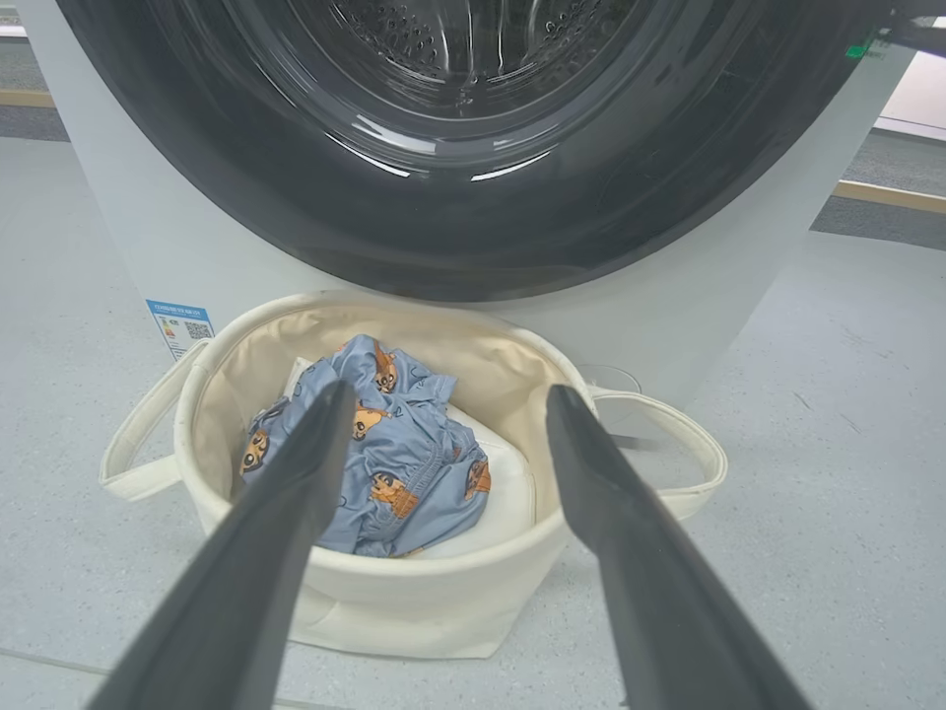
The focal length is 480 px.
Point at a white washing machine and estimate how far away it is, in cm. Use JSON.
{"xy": [556, 164], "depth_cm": 34.4}
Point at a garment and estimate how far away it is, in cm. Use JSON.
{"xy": [415, 469], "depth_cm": 37.3}
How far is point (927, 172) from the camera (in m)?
1.103
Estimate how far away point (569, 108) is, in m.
0.350
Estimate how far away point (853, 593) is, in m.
0.504
